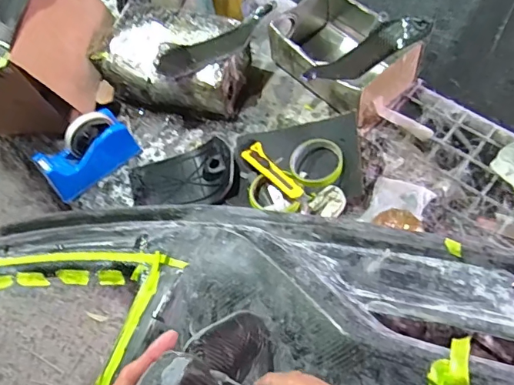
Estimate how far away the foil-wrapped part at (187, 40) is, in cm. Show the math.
Edges: (92, 58), (249, 76)
Physical span across the view ~ 30.5 cm
Span in pixels = sqrt((249 - 92)**2 + (76 - 58)**2) = 158 px
Focal length ~ 460 px
Distance from the camera = focal length * physical span / span in pixels = 460 * 30.5 / 158 = 88.8 cm
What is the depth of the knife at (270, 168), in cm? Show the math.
Edges: (248, 147), (299, 198)
Physical span across the view ~ 12.0 cm
Span in pixels = sqrt((299 - 248)**2 + (198 - 147)**2) = 72 px
Distance from the camera = focal length * physical span / span in pixels = 460 * 12.0 / 72 = 76.7 cm
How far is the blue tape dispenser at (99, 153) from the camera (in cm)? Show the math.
Edges: (46, 180), (125, 124)
Physical span across the view ~ 16.6 cm
Span in pixels = sqrt((125 - 46)**2 + (180 - 124)**2) = 97 px
Distance from the camera = focal length * physical span / span in pixels = 460 * 16.6 / 97 = 78.7 cm
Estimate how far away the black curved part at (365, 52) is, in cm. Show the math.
Edges: (307, 80), (417, 17)
Physical span across the view ~ 22.0 cm
Span in pixels = sqrt((417 - 307)**2 + (80 - 17)**2) = 127 px
Distance from the camera = focal length * physical span / span in pixels = 460 * 22.0 / 127 = 79.7 cm
